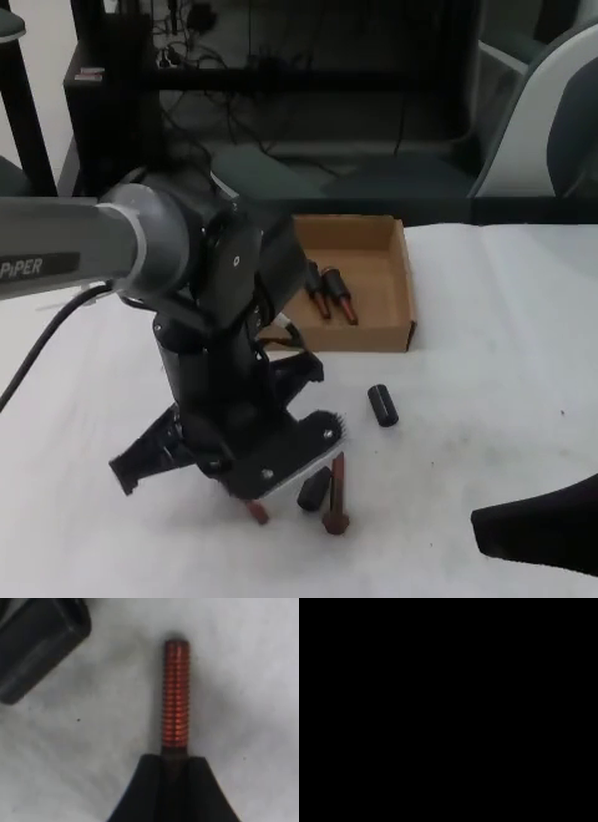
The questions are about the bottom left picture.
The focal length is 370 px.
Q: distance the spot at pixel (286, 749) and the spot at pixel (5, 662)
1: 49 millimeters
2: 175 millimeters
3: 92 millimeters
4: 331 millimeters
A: 3
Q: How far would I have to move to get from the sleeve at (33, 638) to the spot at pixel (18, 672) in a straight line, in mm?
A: 11 millimeters
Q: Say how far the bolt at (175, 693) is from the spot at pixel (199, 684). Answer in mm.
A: 12 millimeters
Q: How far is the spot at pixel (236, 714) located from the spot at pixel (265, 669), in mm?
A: 18 millimeters
